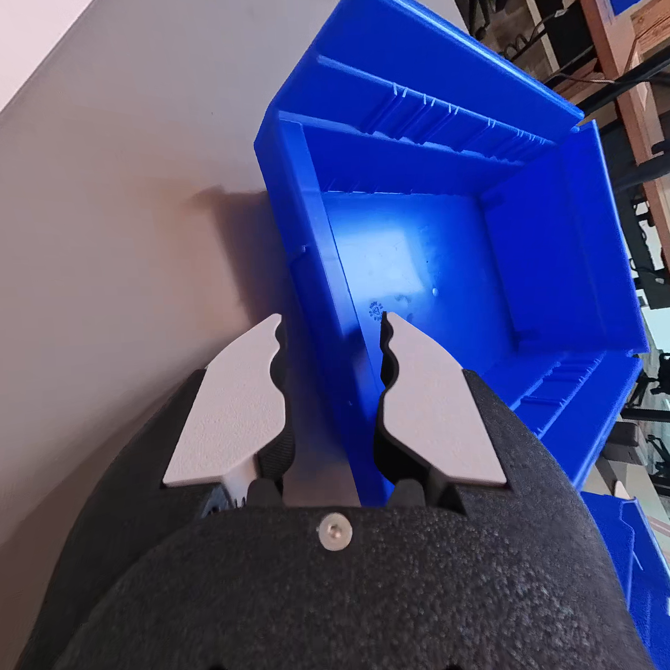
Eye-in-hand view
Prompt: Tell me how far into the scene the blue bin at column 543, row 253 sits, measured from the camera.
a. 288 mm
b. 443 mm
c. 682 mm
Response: a

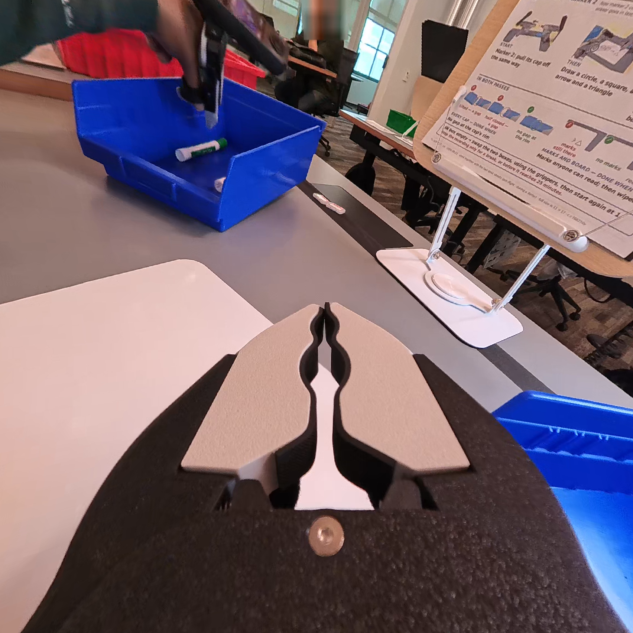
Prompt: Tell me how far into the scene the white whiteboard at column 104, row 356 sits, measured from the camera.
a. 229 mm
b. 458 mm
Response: a

